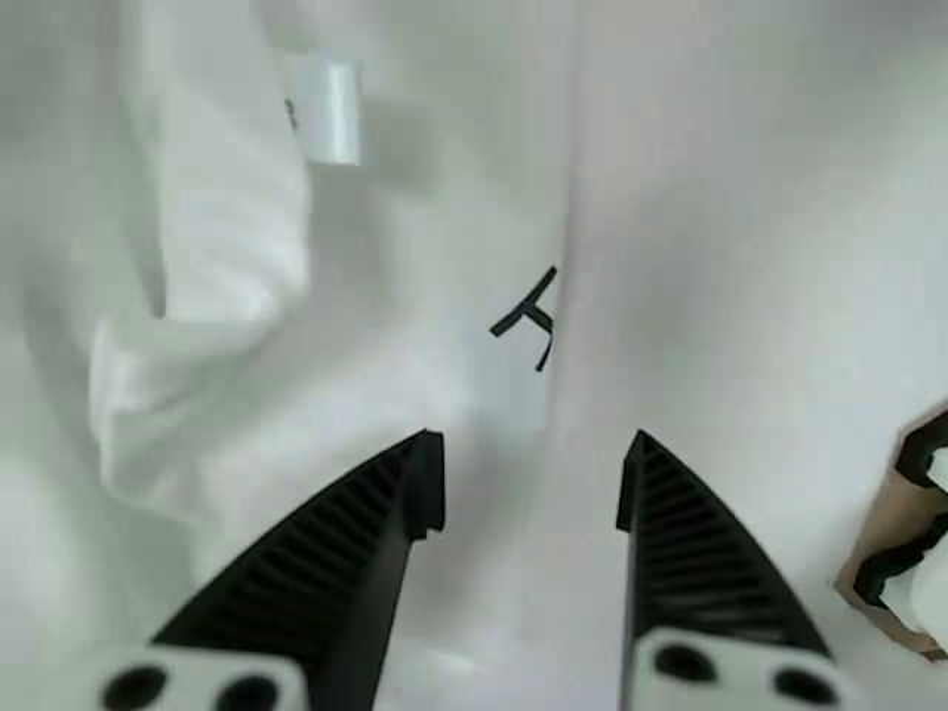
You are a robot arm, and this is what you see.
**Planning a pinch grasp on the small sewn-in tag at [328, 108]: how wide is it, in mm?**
About 13mm.

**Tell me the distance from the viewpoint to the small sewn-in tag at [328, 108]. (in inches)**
4.9in or so.

